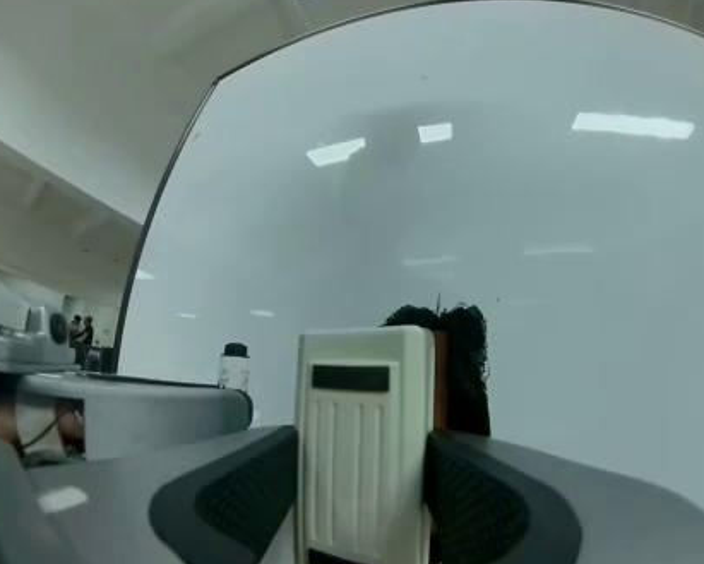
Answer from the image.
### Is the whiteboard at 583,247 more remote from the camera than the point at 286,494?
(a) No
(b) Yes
b

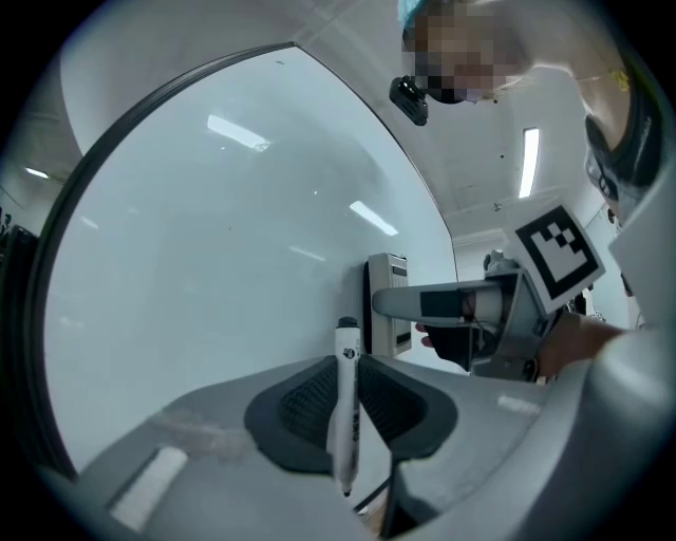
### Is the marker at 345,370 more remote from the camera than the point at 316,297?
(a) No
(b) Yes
a

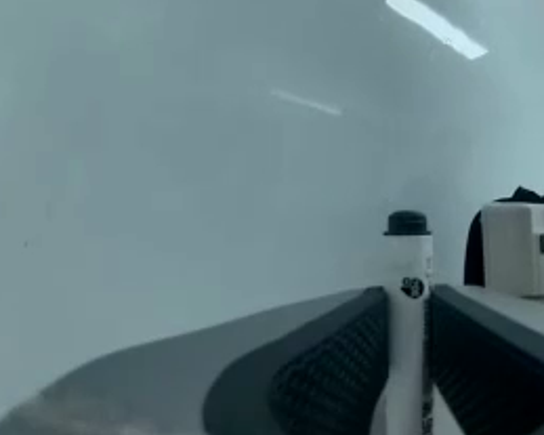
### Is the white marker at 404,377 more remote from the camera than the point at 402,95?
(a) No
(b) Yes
a

